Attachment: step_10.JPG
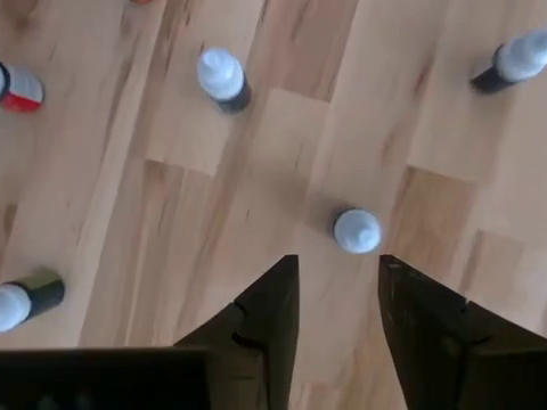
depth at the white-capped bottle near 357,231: 0.141 m
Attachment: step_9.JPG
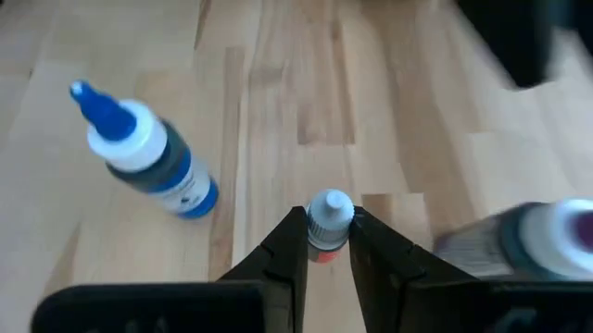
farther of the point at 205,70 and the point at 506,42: the point at 205,70
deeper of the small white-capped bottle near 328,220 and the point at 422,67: the point at 422,67
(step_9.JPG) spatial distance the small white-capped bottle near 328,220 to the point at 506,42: 0.077 m
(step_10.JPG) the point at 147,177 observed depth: 0.183 m
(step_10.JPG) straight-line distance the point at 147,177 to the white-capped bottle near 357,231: 0.104 m
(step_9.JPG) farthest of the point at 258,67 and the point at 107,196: the point at 258,67
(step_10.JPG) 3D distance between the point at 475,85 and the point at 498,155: 0.036 m
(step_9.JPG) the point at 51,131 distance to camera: 0.228 m
